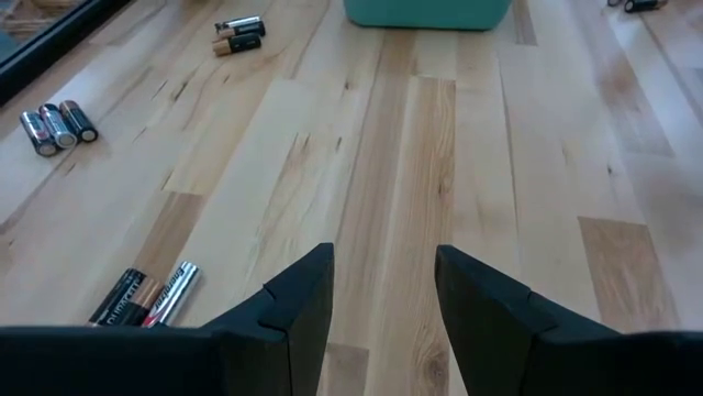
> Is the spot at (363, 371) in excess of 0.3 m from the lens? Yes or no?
no
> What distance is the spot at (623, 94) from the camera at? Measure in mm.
332 mm
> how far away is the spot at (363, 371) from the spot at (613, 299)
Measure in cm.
15.7 cm
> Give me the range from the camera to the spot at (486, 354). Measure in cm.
7.4 cm
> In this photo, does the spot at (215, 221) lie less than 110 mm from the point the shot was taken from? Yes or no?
no
